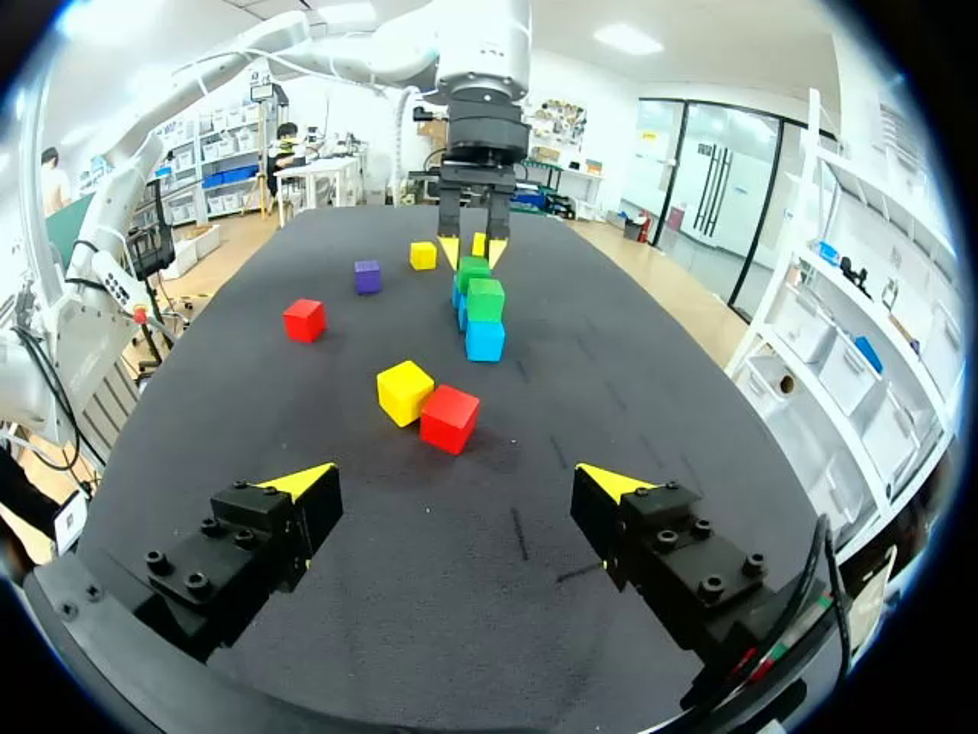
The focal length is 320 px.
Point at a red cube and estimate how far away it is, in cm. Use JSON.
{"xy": [450, 412], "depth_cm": 20.4}
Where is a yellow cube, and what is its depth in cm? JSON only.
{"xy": [405, 386], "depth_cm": 21.5}
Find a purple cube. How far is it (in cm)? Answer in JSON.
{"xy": [364, 268], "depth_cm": 35.8}
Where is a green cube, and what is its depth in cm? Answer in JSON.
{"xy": [486, 297], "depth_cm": 27.6}
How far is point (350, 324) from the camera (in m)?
0.318
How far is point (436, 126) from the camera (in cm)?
326.2
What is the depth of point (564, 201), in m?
4.003
